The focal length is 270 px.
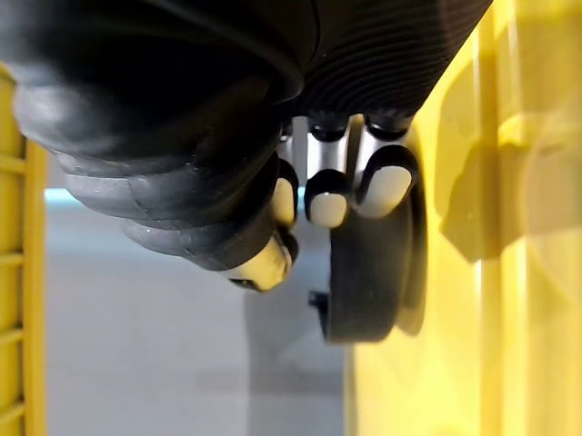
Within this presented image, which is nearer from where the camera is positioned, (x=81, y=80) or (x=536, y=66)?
(x=81, y=80)

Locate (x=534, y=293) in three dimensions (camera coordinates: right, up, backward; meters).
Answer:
(0.124, -0.032, -0.134)

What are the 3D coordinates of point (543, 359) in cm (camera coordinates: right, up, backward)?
(12.4, -6.2, -12.8)

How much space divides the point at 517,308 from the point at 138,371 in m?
0.883

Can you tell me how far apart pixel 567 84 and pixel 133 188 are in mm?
194

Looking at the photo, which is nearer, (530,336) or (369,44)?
(369,44)

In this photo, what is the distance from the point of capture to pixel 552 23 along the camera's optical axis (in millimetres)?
129

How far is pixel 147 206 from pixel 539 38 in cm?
19.7

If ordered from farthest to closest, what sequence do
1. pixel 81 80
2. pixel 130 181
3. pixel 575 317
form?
pixel 575 317 > pixel 130 181 > pixel 81 80

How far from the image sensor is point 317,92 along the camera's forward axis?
0.092m

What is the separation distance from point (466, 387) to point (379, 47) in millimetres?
206

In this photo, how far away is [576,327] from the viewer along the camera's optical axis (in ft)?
0.400

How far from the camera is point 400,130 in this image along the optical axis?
11.9 centimetres

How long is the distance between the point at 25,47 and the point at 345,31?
0.225 ft

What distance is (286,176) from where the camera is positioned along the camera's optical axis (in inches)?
4.74

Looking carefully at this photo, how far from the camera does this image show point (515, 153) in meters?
0.145

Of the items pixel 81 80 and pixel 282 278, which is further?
pixel 282 278

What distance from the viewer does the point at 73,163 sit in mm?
67

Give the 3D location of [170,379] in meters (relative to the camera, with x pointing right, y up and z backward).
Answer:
(-0.316, -0.419, -0.761)

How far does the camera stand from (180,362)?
0.760 meters

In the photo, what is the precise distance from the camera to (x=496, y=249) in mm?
155

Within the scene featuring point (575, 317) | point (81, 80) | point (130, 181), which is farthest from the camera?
point (575, 317)

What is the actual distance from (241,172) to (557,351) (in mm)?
168
